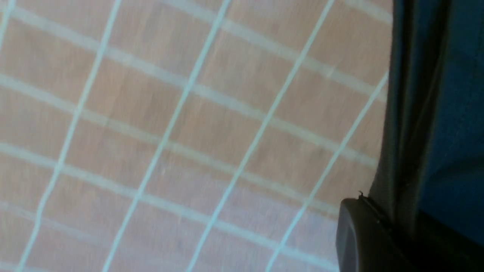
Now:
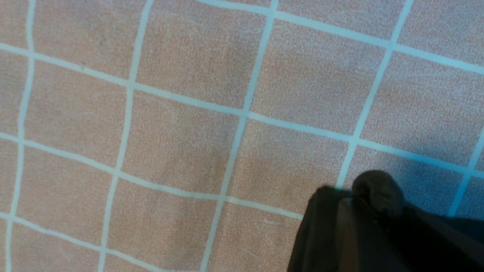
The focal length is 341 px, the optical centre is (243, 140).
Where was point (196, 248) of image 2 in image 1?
[188, 63]
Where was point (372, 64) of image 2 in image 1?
out of view
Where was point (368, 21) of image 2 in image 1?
out of view
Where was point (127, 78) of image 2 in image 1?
out of view
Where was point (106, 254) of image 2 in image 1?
[105, 57]
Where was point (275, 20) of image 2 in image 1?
out of view
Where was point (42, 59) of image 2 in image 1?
out of view
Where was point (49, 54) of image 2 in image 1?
out of view
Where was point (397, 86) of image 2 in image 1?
out of view
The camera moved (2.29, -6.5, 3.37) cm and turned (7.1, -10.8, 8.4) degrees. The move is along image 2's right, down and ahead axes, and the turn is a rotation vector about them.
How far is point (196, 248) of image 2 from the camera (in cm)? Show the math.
Same point in image 1: (188, 63)
Lens distortion: small
With the camera's turn undone = (188, 63) rotated by (-7.1, 10.8, -8.4) degrees = (246, 111)
Disparity in y = 111 - 248 = -137 px
Pixels from centre = 111 - 140 = -29 px
Depth = (focal length · move down - pixels from centre · move ahead) / disparity = (341 · (-6.5) - (-29) · 3.37) / (-137) = (-2216.5 - (-97.73)) / (-137) = -2118.77 / (-137) = 15.5 cm
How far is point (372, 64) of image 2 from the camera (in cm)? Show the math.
Same point in image 1: out of view, so can't triangulate
Depth by eye ≈ 13.2 cm
